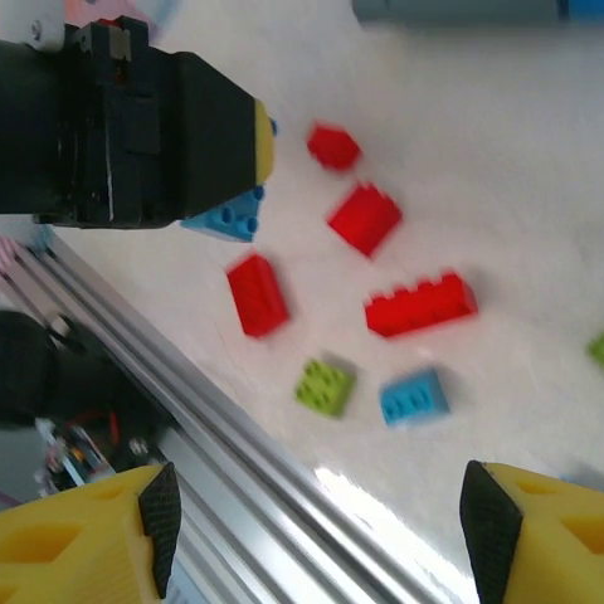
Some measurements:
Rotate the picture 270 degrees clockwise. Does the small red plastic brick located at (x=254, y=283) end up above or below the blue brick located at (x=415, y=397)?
below
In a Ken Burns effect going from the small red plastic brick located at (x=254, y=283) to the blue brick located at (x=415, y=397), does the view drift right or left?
right
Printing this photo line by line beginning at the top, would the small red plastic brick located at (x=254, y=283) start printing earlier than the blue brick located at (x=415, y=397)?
yes
